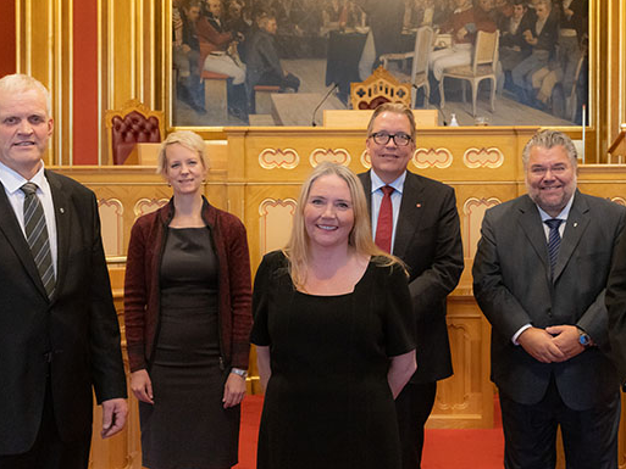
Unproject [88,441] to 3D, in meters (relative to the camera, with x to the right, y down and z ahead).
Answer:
(-0.60, 0.55, 2.39)

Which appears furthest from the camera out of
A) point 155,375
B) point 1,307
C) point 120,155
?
point 120,155

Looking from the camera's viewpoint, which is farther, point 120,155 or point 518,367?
point 120,155

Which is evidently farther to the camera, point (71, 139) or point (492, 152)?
point (71, 139)

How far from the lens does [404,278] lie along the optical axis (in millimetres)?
2270

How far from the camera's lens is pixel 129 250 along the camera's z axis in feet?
9.93

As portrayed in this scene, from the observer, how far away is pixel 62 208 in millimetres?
2317

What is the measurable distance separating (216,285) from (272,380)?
2.44ft

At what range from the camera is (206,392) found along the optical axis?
2.95 meters

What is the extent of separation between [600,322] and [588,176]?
2.77 meters

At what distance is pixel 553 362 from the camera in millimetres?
2919

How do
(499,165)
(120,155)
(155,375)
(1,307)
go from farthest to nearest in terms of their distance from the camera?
(120,155)
(499,165)
(155,375)
(1,307)

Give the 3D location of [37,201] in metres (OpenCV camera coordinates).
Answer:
(-0.69, -0.08, 2.26)

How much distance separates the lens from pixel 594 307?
2.89m

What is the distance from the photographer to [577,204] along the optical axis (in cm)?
305

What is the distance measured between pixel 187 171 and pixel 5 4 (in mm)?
9354

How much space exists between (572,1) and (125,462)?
7.67 meters

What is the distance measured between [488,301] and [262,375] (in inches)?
40.3

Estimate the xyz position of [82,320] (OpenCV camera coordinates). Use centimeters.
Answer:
(-59, 22, 232)

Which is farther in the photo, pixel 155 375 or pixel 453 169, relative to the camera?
pixel 453 169

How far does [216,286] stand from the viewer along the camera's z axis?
297 centimetres

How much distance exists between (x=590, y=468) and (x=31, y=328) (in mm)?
1893

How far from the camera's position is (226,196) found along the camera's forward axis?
5824 mm
